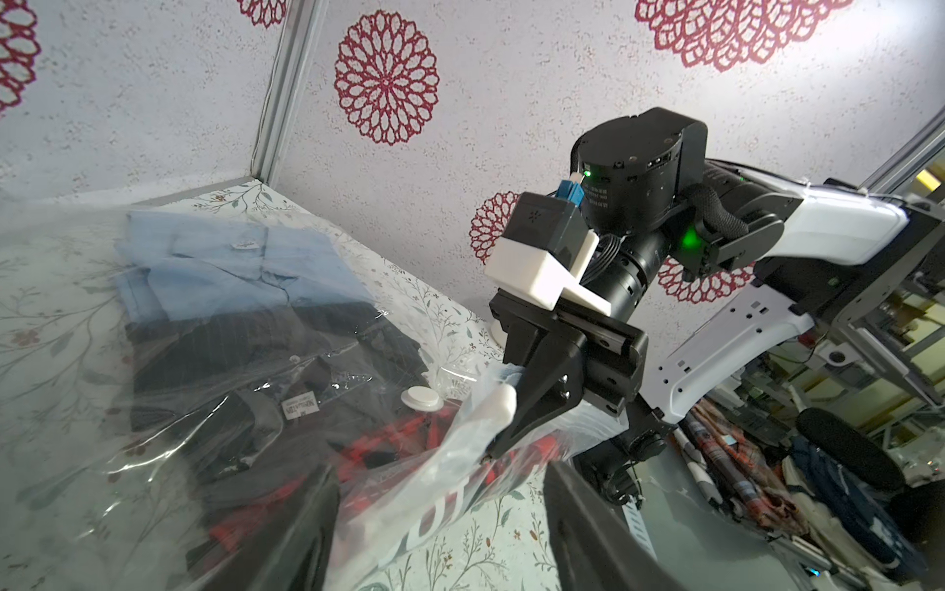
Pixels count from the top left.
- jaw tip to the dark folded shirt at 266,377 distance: 31.9 centimeters
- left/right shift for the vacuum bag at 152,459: 22.7 centimeters left
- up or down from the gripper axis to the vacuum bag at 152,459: down
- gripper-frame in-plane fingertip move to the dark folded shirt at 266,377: 19.2 centimeters left; 14.4 centimeters down
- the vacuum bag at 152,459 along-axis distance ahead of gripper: 10.9 centimeters
